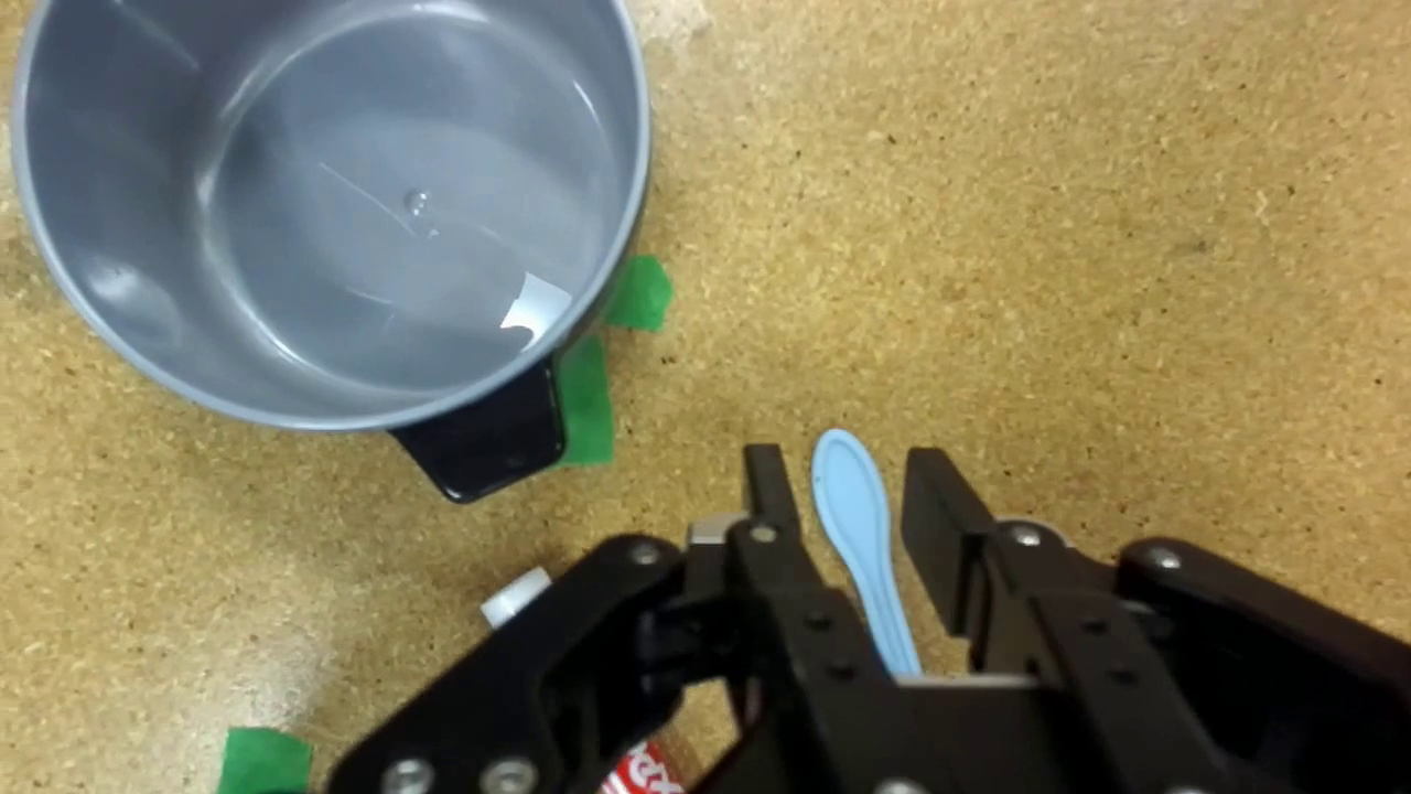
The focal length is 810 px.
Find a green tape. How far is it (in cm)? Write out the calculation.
Location: (644, 293)
Opposite edges: (631, 327), (654, 257)
Span in the image = √((654 - 631)² + (327 - 257)²) = 74 px
Actual span ≈ 2.1 cm
Depth = focal length · actual span / span in the image = 810 · 2.1 / 74 = 23.0 cm
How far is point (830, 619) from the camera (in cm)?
9.8
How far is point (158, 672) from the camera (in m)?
0.214
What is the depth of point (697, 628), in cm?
11.9
